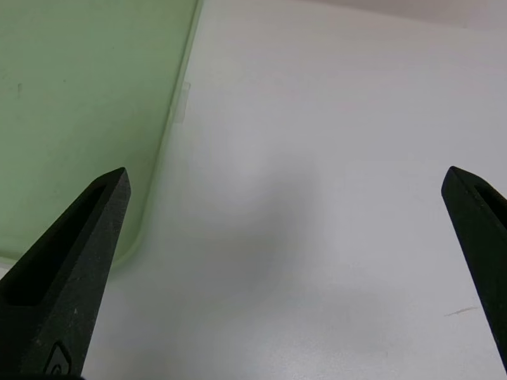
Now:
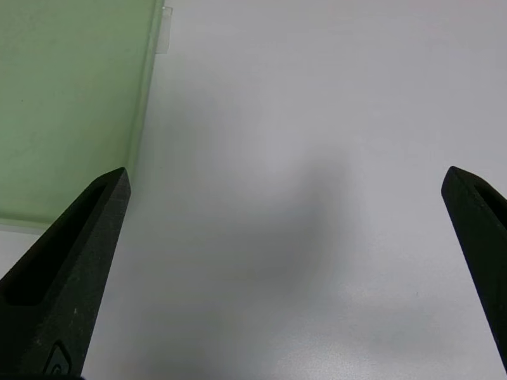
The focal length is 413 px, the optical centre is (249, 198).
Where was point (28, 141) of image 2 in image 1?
[50, 191]
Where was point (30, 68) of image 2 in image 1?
[58, 124]
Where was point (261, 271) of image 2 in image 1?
[252, 327]
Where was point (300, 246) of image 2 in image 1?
[288, 307]
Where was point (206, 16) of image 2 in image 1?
[220, 94]
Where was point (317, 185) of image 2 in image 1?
[307, 252]
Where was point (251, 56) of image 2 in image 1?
[256, 133]
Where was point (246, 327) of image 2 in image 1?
[235, 378]
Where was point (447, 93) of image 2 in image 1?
[423, 180]
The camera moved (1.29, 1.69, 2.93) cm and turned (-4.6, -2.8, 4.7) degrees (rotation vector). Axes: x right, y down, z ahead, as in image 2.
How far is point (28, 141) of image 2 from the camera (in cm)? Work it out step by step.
Same point in image 1: (50, 191)
Lens distortion: small
Corrected for the turn = (50, 191) rotated by (4.6, 2.8, -4.7) degrees = (73, 174)
Parallax in x = 73 - 28 = 45 px
Pixels from centre = 73 - 249 = -176 px
Depth = (focal length * move right - pixels from centre * move ahead) / parallax = (413 * 1.29 - (-176) * 2.93) / 45 = (532.77 - (-515.68)) / 45 = 1048.45 / 45 = 23.3 cm
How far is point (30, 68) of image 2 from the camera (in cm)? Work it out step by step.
Same point in image 1: (58, 124)
Lens distortion: small
Corrected for the turn = (58, 124) rotated by (4.6, 2.8, -4.7) degrees = (72, 106)
Parallax in x = 72 - 30 = 42 px
Pixels from centre = 72 - 249 = -177 px
Depth = (focal length * move right - pixels from centre * move ahead) / parallax = (413 * 1.29 - (-177) * 2.93) / 42 = (532.77 - (-518.61)) / 42 = 1051.38 / 42 = 25.0 cm
